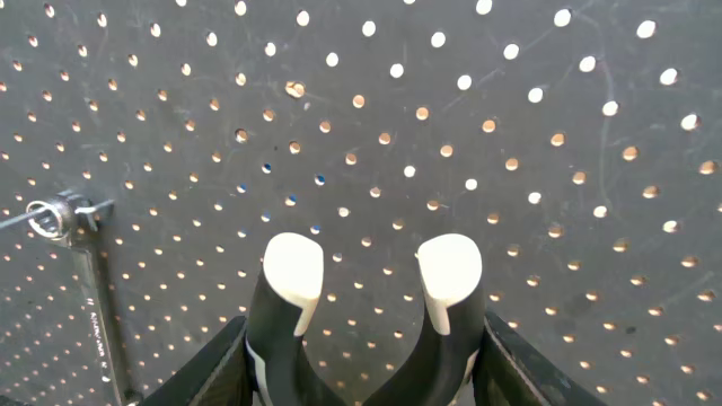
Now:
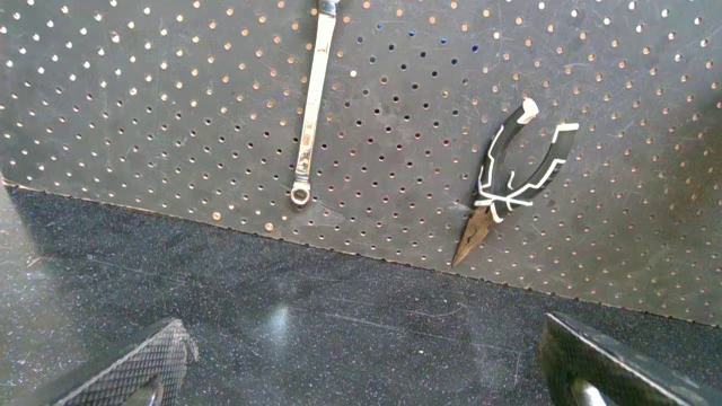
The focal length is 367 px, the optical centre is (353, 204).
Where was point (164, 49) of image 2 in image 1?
out of view
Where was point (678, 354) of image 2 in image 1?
out of view
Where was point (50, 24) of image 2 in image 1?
out of view
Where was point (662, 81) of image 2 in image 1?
[587, 353]
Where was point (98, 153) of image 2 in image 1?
out of view
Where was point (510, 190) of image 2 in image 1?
out of view
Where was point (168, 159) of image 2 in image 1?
out of view
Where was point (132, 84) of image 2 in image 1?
out of view
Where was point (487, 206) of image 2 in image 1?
out of view
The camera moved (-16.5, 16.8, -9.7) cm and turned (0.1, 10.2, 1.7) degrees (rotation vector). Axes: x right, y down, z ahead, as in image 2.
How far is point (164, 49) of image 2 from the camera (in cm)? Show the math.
Match in image 1: out of view, so can't triangulate
Depth by eye ~ 30.0 cm
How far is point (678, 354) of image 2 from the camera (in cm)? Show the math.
Match in image 1: out of view, so can't triangulate
Depth by eye ~ 34.6 cm
